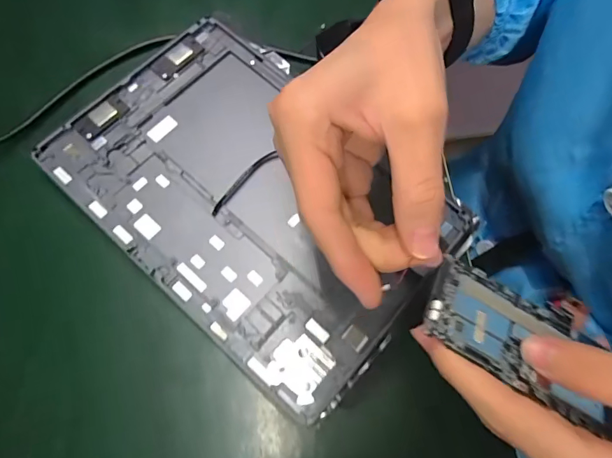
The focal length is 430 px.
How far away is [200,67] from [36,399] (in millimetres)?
245

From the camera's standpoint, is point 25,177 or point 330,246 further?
point 25,177

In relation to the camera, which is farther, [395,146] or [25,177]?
[25,177]

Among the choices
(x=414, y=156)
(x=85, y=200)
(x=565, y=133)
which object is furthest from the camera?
(x=85, y=200)

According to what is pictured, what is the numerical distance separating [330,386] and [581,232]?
0.628ft

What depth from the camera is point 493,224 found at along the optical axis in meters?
0.42

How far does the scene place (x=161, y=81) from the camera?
31.9 centimetres

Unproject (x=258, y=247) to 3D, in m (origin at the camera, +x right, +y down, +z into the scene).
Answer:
(-0.030, 0.012, 0.282)

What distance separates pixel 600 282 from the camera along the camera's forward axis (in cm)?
27.5

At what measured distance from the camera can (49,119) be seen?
1.059 ft

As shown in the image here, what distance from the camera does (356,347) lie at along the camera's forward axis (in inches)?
10.29

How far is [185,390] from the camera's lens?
0.921ft

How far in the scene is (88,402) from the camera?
0.28 meters

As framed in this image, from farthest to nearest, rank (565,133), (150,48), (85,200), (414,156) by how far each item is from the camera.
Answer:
(150,48) > (85,200) > (565,133) > (414,156)

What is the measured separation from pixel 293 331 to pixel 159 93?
0.20 meters

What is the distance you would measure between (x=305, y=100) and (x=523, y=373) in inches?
6.08

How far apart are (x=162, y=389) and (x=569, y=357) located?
0.753ft

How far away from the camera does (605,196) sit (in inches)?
9.78

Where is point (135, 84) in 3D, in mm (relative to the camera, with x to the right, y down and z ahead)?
(-125, -107, 318)

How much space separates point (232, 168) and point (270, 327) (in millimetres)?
109

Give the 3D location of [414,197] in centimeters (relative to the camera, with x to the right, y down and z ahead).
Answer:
(4.6, -1.3, 17.7)

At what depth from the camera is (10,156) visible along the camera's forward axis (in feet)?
1.01

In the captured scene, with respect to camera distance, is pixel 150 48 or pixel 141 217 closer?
pixel 141 217
